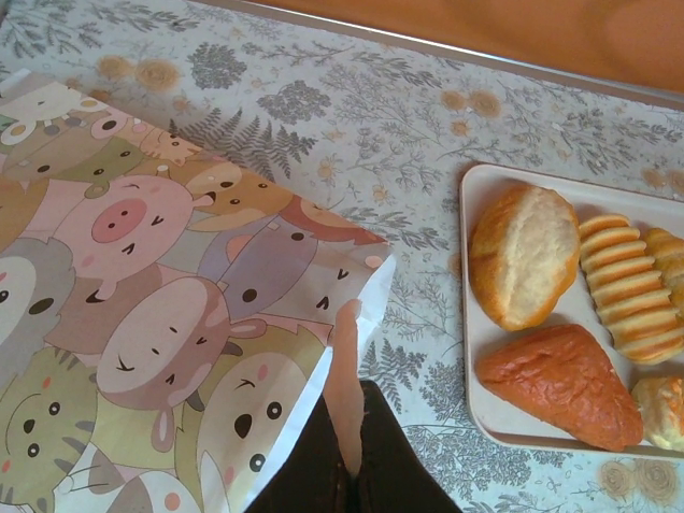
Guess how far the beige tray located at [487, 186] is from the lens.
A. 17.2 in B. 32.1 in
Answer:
A. 17.2 in
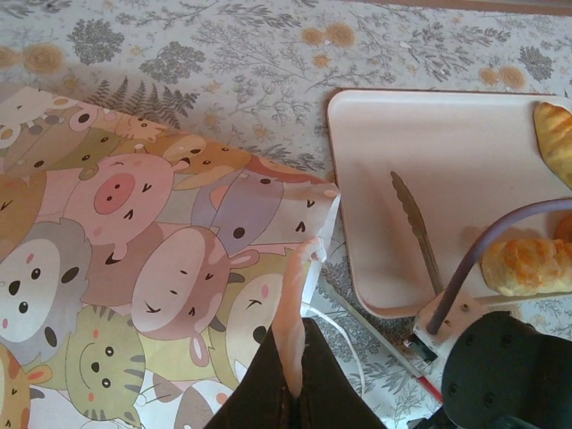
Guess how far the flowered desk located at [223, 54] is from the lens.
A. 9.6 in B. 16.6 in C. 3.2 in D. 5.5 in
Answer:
B. 16.6 in
